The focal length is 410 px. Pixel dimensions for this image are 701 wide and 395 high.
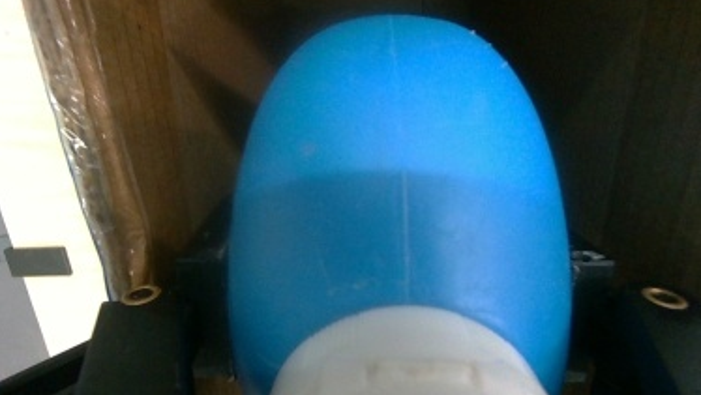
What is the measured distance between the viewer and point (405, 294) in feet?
0.207

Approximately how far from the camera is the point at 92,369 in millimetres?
55

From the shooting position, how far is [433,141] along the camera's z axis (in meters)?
0.068

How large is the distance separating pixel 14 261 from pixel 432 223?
0.338m

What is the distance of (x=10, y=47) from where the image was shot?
23.4 cm

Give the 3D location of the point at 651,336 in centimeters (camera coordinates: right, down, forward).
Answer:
(4.6, 2.1, 6.3)

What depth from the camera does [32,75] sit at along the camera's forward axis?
0.239 metres

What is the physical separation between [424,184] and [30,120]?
0.935 feet

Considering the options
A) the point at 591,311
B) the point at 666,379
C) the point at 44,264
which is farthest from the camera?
the point at 44,264

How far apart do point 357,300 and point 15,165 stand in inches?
11.71

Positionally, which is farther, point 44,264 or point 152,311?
point 44,264

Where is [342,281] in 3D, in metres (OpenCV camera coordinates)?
(-0.001, 0.013, 0.065)

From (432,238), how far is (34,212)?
0.307 metres

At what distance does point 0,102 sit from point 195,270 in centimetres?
26.6

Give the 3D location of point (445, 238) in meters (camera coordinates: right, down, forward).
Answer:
(0.015, 0.007, 0.065)

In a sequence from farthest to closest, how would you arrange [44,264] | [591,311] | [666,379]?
1. [44,264]
2. [591,311]
3. [666,379]

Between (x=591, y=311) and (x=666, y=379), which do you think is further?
(x=591, y=311)

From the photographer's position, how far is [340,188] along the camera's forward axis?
0.067 metres

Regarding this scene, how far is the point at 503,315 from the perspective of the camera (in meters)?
0.066

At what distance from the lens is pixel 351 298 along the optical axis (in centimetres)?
6.4

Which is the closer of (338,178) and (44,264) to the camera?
(338,178)

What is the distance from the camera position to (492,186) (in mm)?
69
